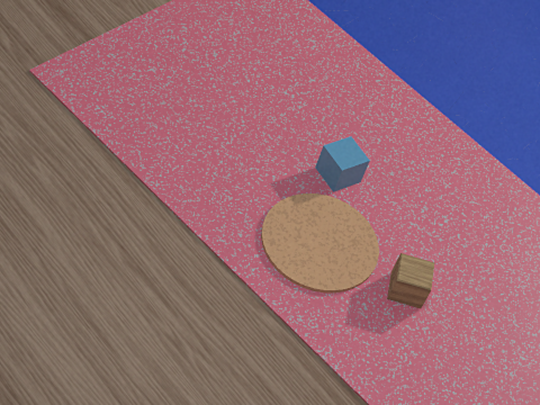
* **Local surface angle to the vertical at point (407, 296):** 0°
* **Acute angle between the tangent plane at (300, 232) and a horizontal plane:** 0°
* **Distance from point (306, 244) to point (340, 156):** 0.09 m
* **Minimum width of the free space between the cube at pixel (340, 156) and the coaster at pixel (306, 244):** 0.01 m
